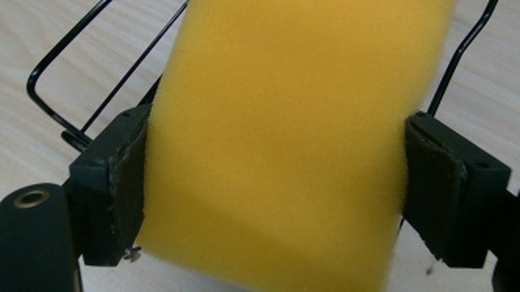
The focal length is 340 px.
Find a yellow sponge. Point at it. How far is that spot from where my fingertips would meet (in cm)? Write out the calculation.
Where the fingertips would meet: pixel (265, 124), depth ≈ 11.2 cm
Yellow sponge: pixel (302, 66), depth ≈ 8.7 cm
Ahead = object depth - fingertip depth = 8.7 - 11.2 = -2.5 cm
Right of the fingertips ≈ 0.8 cm
Down from the fingertips ≈ -1.6 cm
Straight-line distance = √(ahead² + right² + down²) = √((-2.5)² + 0.8² + (-1.6)²) = 3.1 cm
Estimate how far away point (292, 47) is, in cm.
8.7
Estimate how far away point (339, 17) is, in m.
0.088
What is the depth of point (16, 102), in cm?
19.6
